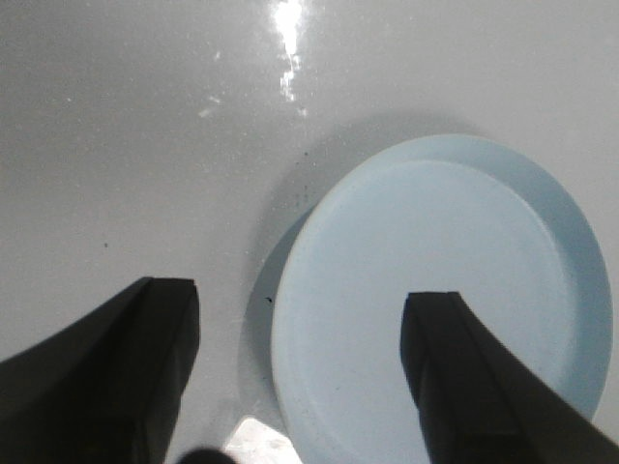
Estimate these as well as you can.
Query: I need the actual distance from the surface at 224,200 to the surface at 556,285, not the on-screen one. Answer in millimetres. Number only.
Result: 190
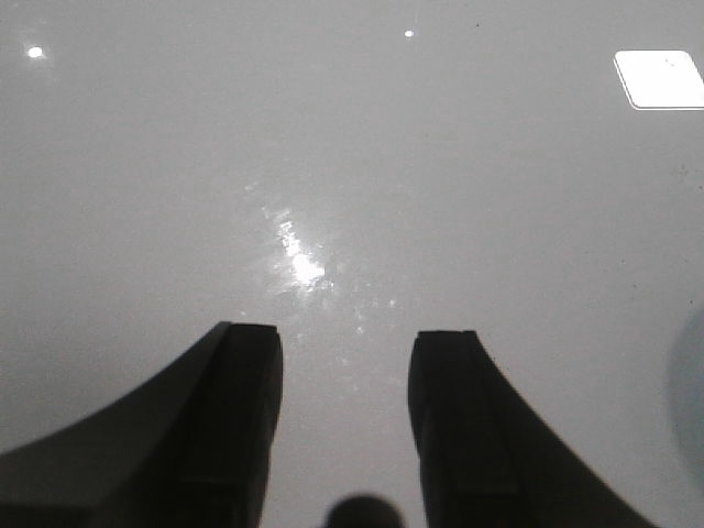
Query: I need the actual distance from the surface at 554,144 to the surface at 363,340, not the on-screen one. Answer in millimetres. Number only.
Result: 218
